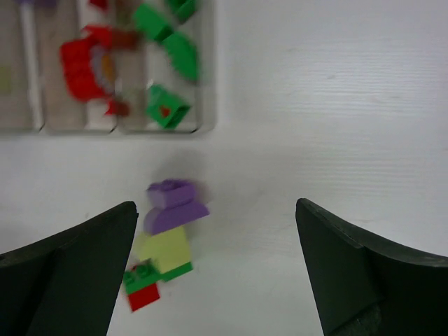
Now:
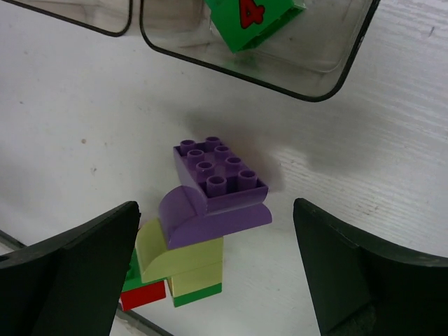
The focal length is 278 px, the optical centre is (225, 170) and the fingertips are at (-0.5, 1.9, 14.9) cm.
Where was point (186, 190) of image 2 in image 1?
[156, 207]
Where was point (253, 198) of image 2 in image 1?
[190, 191]
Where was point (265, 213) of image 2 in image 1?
[203, 209]
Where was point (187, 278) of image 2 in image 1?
[167, 258]
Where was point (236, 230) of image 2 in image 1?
[189, 220]
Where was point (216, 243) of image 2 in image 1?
[180, 231]
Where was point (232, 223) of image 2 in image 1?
[185, 216]
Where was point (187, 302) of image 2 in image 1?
[172, 278]
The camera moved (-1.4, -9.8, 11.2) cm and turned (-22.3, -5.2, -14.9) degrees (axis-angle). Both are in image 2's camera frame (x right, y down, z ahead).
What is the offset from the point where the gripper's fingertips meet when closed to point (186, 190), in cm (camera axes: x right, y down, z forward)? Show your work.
Same point in image 1: (156, 207)
Lens distortion: small
Without the rotation = (156, 207) rotated by (22.3, 5.2, 14.9) degrees = (187, 82)
Disparity in y = 82 - 190 = -108 px
Pixels from centre = 82 - 170 = -88 px
Depth = (focal length * move down - pixels from centre * move ahead) / disparity = (278 * (-9.8) - (-88) * 11.2) / (-108) = (-2724.4 - (-985.6)) / (-108) = -1738.8 / (-108) = 16.1 cm
Right of the camera = (x - centre x) * depth / focal length = (186 - 225) * 16.1 / 278 = -2.3 cm
Down from the camera = (y - centre y) * depth / focal length = (190 - 170) * 16.1 / 278 = 1.2 cm
From the fingertips = (right, down, depth) - fingertips = (-2.3, 1.2, 16.1) - (-0.5, 1.9, 14.9) = (-1.8, -0.7, 1.2) cm
Between the fingers? maybe
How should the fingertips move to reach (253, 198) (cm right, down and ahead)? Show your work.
Same point in image 1: (190, 191)
Lens distortion: small
Without the rotation = (190, 191) rotated by (22.3, 5.2, 14.9) degrees = (224, 74)
Disparity in y = 74 - 198 = -124 px
Pixels from centre = 74 - 170 = -96 px
Depth = (focal length * move down - pixels from centre * move ahead) / disparity = (278 * (-9.8) - (-96) * 11.2) / (-124) = (-2724.4 - (-1075.2)) / (-124) = -1649.2 / (-124) = 13.3 cm
Right of the camera = (x - centre x) * depth / focal length = (253 - 225) * 13.3 / 278 = 1.3 cm
Down from the camera = (y - centre y) * depth / focal length = (198 - 170) * 13.3 / 278 = 1.3 cm
From the fingertips = (right, down, depth) - fingertips = (1.3, 1.3, 13.3) - (-0.5, 1.9, 14.9) = (1.8, -0.6, -1.6) cm
Between the fingers? maybe
